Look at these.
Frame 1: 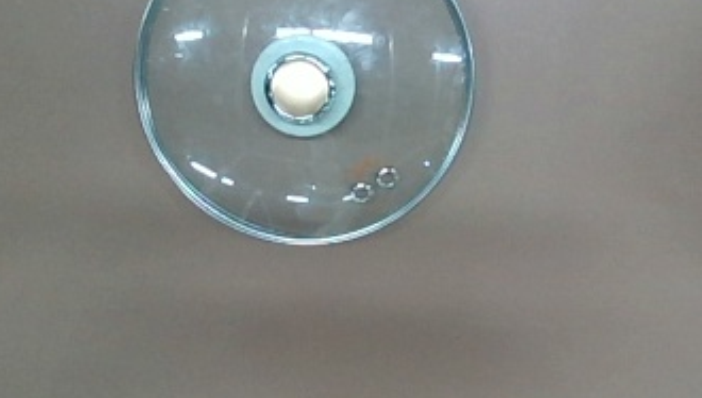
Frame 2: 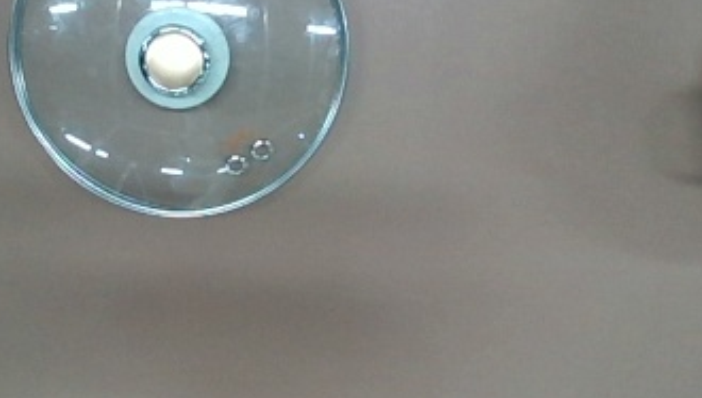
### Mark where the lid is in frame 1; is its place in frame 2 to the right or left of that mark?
left

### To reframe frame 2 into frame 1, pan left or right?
left

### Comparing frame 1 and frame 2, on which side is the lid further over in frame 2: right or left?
left

